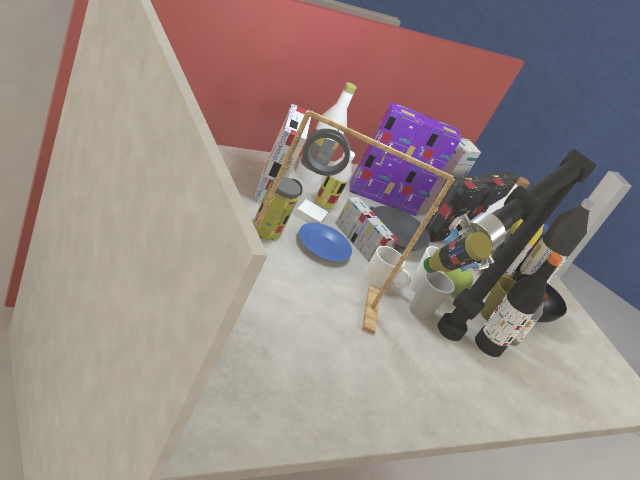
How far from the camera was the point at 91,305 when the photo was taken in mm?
1499

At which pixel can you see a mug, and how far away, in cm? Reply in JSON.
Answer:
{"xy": [383, 268], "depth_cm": 180.9}

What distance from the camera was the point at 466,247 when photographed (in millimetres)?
1291

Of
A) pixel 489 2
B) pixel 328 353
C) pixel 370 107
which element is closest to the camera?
pixel 328 353

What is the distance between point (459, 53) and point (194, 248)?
152.4cm

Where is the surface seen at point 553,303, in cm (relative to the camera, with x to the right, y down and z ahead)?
(64.4, 17.5, 205.7)

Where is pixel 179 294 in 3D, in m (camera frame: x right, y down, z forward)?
(-0.207, 0.080, 1.099)

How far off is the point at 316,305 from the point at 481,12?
2862 mm

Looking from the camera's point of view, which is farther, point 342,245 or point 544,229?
point 544,229

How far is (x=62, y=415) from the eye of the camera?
164.3 cm

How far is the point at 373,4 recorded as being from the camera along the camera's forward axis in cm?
436.0

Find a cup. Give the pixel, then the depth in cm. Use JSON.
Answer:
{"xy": [431, 294], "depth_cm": 175.9}

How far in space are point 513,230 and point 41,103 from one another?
2240 mm

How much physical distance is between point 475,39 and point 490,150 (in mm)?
621

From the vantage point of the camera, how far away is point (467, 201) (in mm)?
2074

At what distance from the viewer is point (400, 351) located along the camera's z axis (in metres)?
1.687

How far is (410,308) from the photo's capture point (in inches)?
71.72

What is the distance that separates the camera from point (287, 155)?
1.564 m

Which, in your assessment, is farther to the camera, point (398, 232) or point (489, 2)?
point (489, 2)
